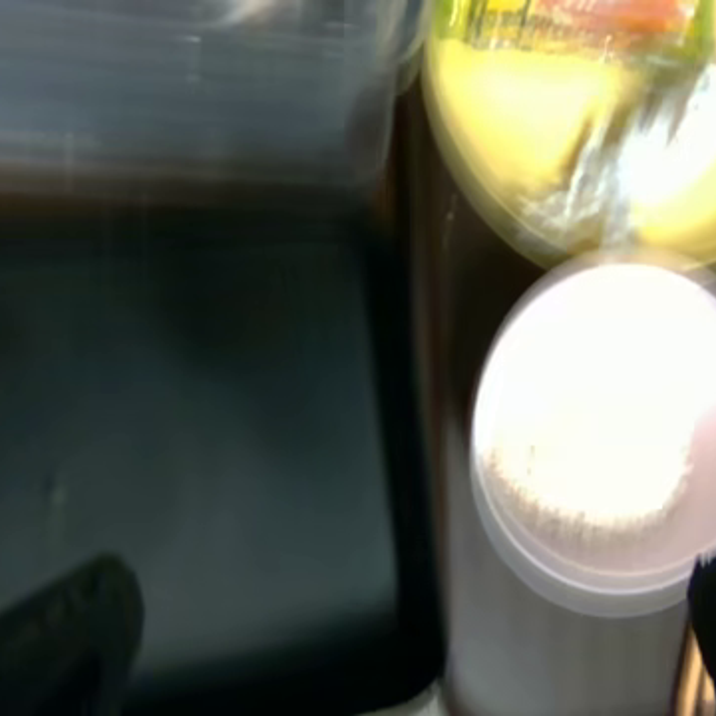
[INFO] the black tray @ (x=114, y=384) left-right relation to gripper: left
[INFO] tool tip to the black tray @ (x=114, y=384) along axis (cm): 14.2
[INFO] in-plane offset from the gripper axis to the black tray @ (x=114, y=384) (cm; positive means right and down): -11.2, 4.3
